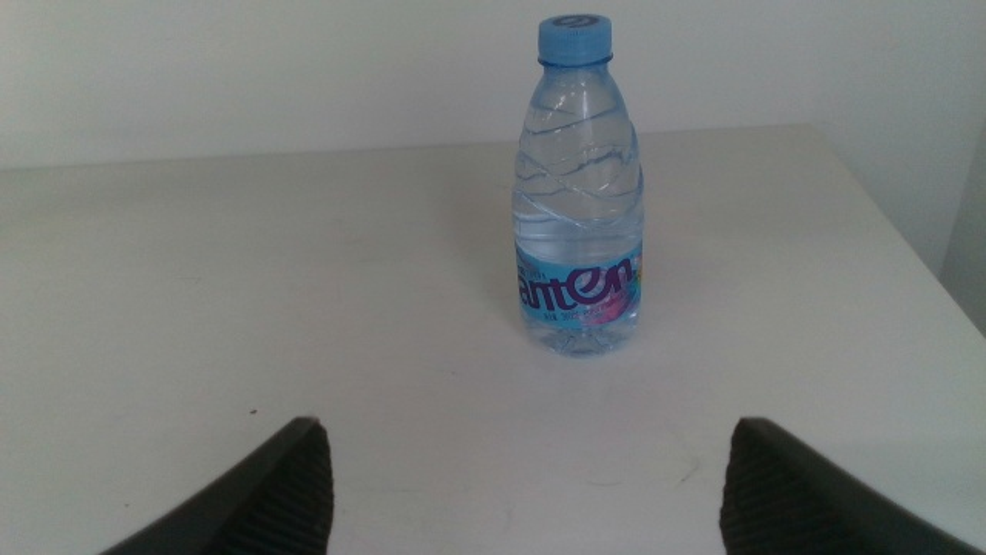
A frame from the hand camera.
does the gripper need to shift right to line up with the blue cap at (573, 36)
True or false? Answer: True
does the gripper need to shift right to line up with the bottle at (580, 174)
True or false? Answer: True
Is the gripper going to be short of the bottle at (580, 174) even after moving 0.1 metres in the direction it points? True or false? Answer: True
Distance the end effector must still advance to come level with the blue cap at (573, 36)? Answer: 198 millimetres
